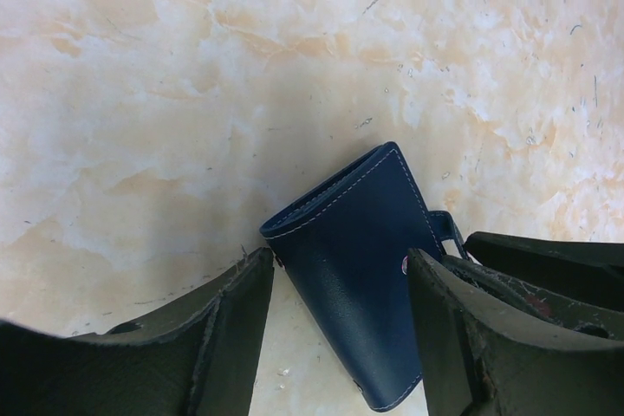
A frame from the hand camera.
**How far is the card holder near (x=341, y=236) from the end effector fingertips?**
From the end effector fingertips to the card holder near (x=341, y=236) it is 0.009 m.

